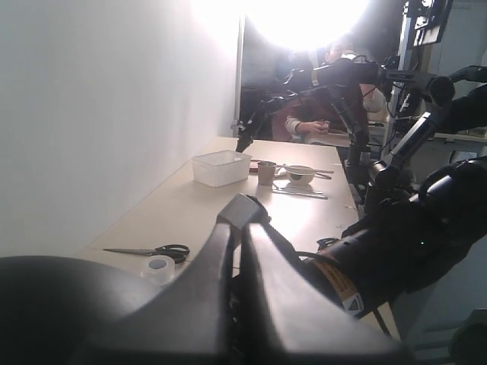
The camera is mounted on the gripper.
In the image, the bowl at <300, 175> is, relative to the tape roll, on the right.
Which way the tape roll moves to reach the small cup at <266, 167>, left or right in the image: right.
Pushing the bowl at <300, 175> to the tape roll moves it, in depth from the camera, closer
